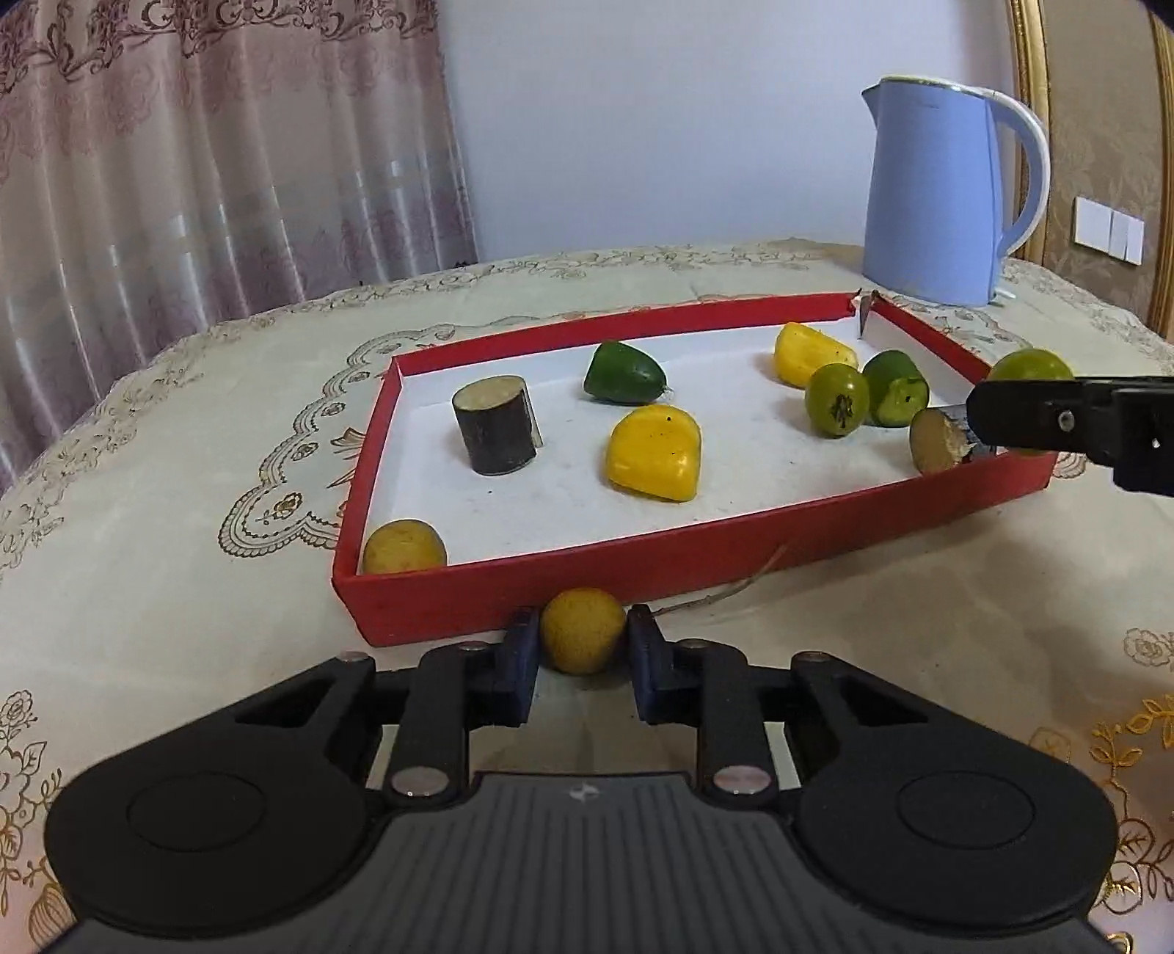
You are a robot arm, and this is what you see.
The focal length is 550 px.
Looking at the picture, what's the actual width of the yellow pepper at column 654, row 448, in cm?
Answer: about 3.8 cm
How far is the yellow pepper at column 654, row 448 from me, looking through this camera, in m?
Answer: about 0.216 m
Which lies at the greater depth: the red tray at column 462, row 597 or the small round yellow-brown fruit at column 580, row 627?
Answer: the red tray
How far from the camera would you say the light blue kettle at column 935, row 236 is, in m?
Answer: about 0.404 m
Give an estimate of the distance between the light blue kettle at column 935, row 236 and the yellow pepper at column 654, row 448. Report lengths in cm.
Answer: about 42.5 cm
